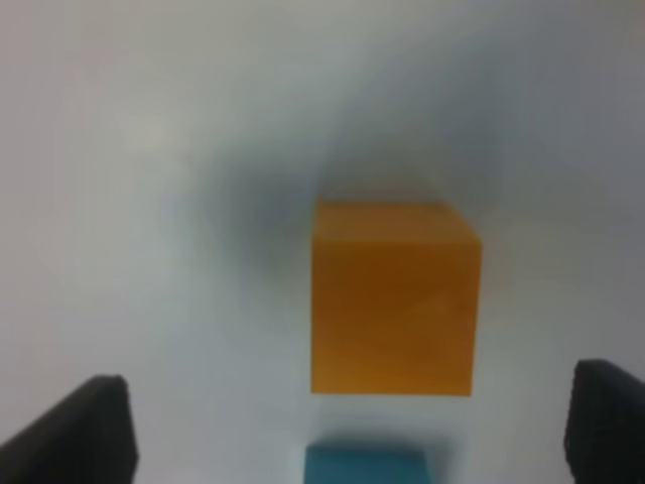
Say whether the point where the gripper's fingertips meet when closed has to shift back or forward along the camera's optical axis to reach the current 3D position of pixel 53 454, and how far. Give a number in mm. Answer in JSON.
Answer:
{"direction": "back", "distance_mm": 30}

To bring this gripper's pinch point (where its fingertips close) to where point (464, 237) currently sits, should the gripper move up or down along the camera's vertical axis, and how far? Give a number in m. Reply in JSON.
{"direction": "up", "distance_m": 0.031}

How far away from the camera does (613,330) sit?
0.651 feet

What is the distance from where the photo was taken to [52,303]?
195 mm

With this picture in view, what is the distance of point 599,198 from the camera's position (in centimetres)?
18.7

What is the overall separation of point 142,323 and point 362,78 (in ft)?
0.337

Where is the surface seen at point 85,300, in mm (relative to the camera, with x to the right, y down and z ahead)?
(-76, 18, 195)

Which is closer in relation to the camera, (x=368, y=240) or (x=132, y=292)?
(x=368, y=240)

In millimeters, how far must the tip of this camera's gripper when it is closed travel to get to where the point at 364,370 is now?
37

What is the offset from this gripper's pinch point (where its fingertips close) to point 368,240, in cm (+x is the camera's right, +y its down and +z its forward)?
(0.8, -3.0, 2.8)

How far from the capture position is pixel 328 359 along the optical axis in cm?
15.5

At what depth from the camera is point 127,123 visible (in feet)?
0.592

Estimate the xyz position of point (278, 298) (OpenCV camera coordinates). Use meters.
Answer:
(-0.015, 0.018, 0.195)

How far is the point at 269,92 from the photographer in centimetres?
17.8

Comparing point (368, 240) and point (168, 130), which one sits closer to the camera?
point (368, 240)

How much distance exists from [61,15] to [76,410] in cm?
12.0

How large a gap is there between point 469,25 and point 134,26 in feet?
0.308

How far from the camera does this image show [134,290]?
19.4 cm

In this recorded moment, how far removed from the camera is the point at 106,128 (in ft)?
0.593

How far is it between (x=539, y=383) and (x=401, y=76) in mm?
109

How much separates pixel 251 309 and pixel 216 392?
32mm

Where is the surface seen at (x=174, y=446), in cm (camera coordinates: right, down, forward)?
(-5.1, 6.9, 20.9)

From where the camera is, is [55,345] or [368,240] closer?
[368,240]

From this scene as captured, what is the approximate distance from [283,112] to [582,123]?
0.286 feet

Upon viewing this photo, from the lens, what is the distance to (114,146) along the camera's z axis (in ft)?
0.598
